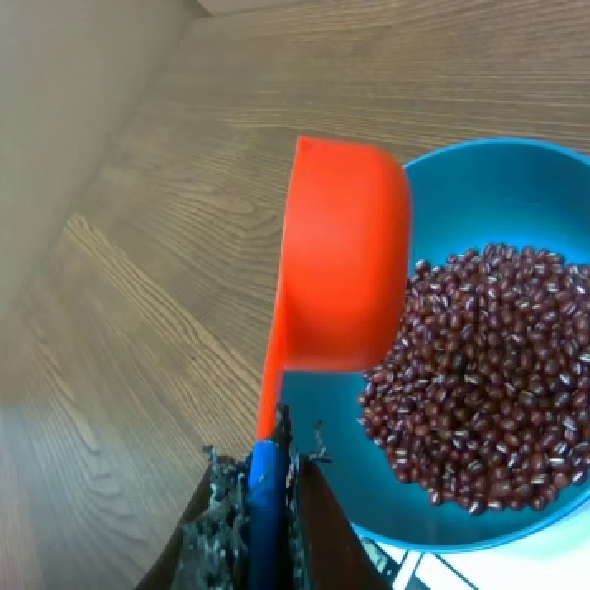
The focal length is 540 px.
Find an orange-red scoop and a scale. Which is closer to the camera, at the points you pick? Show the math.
Orange-red scoop: at (346, 225), depth ≈ 12.0 cm
Scale: at (589, 554), depth ≈ 21.1 cm
Depths: 12.0 < 21.1
Closer: orange-red scoop
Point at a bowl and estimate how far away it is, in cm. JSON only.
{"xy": [508, 190], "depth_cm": 24.4}
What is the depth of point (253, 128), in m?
0.595
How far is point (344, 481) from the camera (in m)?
0.232
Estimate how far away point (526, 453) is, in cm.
21.5
